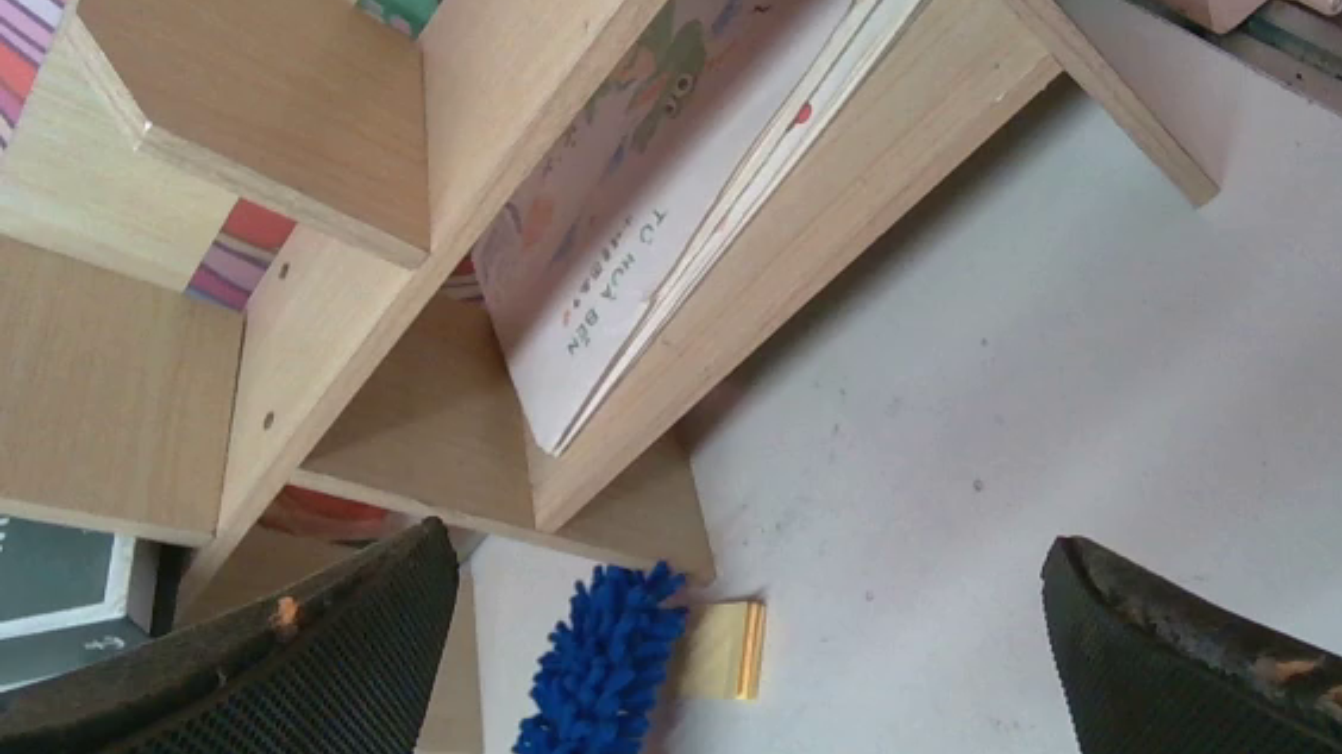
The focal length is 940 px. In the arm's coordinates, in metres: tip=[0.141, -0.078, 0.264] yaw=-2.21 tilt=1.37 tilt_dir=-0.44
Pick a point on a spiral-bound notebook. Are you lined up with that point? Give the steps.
Spiral-bound notebook: pixel (717, 105)
Spot straight below the gripper: (1288, 719)
Error right in the picture ≈ -0.137 m
Error up in the picture ≈ 0.256 m
Picture right, in the arm's axes = (cos(yaw), sin(yaw)) = (cos(-2.21), sin(-2.21)) = (-0.597, -0.803)
Picture up, in the arm's axes = (-sin(yaw), cos(yaw)) = (0.803, -0.597)
Move = error right × picture right + error up × picture up = -0.137 × (-0.597, -0.803) + 0.256 × (0.803, -0.597) = (0.287, -0.043) m
Goal = tip + move = (0.141, -0.078) + (0.287, -0.043) = (0.428, -0.121) m
Distance to move = √(0.287² + (-0.043)²) = 0.290 m
Lined up (within 0.02 m)? 0.290 ≥ 0.02, so no
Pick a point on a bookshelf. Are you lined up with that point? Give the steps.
Bookshelf: pixel (358, 350)
Spot straight below the gripper: (1288, 719)
Error right in the picture ≈ -0.222 m
Error up in the picture ≈ 0.126 m
Picture right, in the arm's axes = (cos(yaw), sin(yaw)) = (cos(-2.21), sin(-2.21)) = (-0.597, -0.803)
Picture up, in the arm's axes = (-sin(yaw), cos(yaw)) = (0.803, -0.597)
Move = error right × picture right + error up × picture up = -0.222 × (-0.597, -0.803) + 0.126 × (0.803, -0.597) = (0.234, 0.103) m
Goal = tip + move = (0.141, -0.078) + (0.234, 0.103) = (0.375, 0.025) m
Distance to move = √(0.234² + 0.103²) = 0.256 m
Lined up (within 0.02 m)? 0.256 ≥ 0.02, so no
